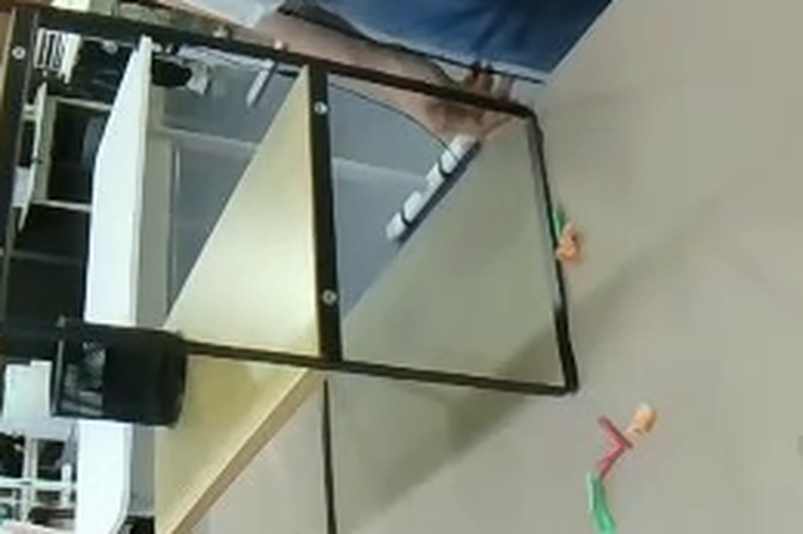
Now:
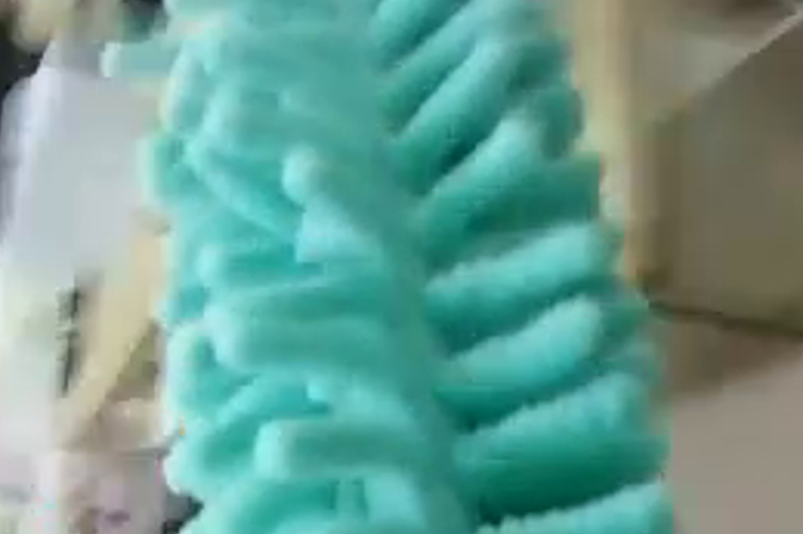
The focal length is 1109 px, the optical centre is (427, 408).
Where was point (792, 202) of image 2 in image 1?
[507, 279]
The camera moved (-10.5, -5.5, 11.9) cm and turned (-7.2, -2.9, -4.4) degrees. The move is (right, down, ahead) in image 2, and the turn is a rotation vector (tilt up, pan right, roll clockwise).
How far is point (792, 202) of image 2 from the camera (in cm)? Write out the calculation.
Same point in image 1: (507, 279)
Lens distortion: too large to triangulate
Depth by eye: about 59.6 cm
